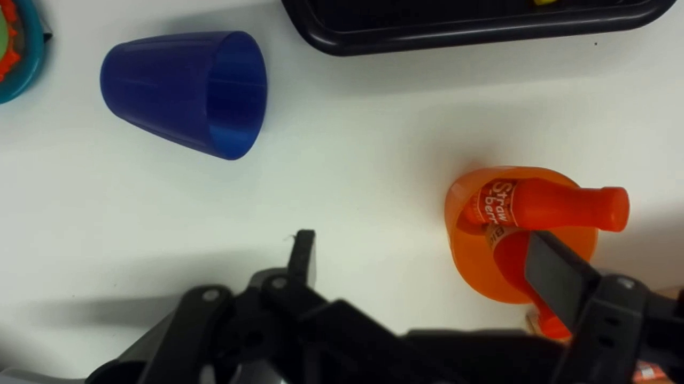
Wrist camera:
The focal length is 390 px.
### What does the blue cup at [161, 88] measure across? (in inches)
2.5 inches

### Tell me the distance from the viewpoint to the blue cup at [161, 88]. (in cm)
21.6 centimeters

